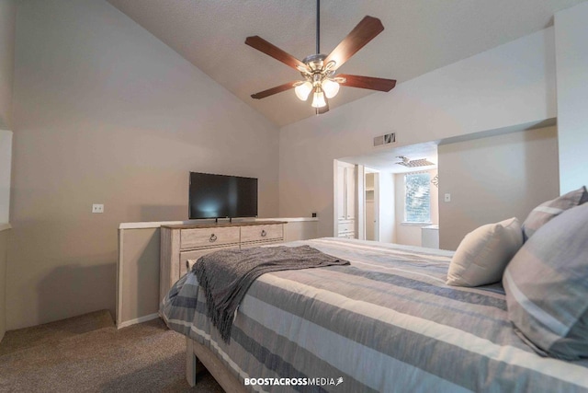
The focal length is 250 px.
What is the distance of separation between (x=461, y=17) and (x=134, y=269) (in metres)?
3.90

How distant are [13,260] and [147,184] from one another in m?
1.39

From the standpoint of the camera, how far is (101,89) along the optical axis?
9.67 ft

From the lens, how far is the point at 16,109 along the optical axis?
248 cm

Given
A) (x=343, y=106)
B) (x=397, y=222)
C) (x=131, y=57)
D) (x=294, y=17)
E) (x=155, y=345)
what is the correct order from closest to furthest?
(x=155, y=345)
(x=294, y=17)
(x=131, y=57)
(x=343, y=106)
(x=397, y=222)

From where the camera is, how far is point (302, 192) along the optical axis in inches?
172

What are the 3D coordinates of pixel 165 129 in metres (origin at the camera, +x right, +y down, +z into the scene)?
(-1.71, -0.90, 3.38)

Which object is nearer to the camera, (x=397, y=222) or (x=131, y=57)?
(x=131, y=57)

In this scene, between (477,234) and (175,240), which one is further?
(175,240)

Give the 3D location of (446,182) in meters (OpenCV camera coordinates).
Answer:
(1.87, -0.17, 3.10)

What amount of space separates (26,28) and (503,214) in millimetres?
5292

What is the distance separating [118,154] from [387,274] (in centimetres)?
327

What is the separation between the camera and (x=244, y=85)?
3777 mm

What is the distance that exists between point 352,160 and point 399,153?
734 mm

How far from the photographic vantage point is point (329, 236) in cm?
401

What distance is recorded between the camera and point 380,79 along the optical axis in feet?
6.87

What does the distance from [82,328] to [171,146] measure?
221 cm

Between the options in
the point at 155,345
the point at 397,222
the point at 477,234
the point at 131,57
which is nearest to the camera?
the point at 477,234

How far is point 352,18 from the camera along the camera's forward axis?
248 centimetres

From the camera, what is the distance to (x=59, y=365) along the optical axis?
1.84 m

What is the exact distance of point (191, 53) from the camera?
136 inches

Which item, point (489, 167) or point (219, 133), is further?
point (219, 133)

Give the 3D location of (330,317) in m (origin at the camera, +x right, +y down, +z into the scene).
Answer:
(0.12, 0.42, 0.87)
